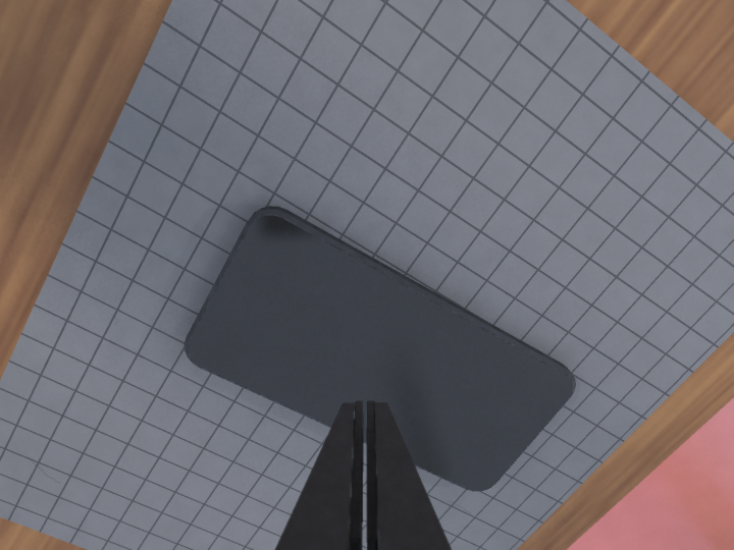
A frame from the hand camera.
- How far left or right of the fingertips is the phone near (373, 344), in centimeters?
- right 0.3 cm
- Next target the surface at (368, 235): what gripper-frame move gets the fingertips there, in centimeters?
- right 0.1 cm / up 2.0 cm / forward 8.6 cm
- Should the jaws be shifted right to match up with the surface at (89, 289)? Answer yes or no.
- no
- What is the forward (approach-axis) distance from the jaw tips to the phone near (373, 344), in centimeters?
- roughly 7.8 cm
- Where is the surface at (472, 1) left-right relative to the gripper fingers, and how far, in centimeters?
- right 3.5 cm
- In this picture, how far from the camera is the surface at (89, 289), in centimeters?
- roughly 18.5 cm
